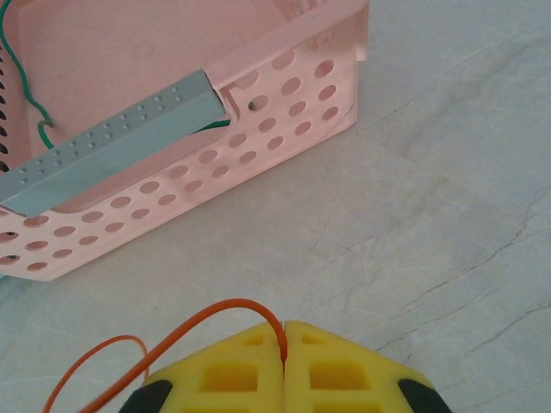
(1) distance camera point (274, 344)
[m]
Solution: Roughly 0.078 meters.
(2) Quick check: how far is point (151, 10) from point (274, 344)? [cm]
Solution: Straight line: 27.5 centimeters.
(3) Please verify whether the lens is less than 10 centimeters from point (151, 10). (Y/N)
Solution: N
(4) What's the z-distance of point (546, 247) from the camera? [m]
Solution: I'd estimate 0.146 meters.
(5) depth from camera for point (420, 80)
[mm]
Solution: Point (420, 80) sits about 191 millimeters away.
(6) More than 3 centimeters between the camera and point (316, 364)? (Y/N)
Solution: Y
